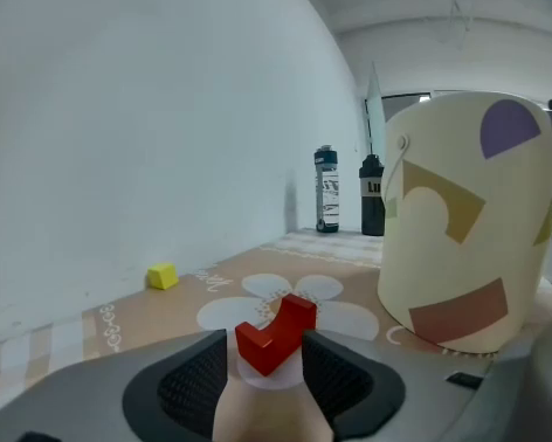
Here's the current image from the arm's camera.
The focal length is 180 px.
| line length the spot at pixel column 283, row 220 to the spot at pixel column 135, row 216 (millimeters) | 389 |
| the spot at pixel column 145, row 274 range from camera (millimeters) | 221 |
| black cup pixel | column 373, row 194 |
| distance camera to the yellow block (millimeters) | 215 |
